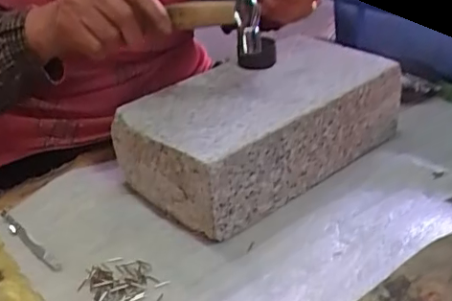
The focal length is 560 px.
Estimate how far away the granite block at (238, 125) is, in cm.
52.9
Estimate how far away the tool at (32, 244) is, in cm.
47.0
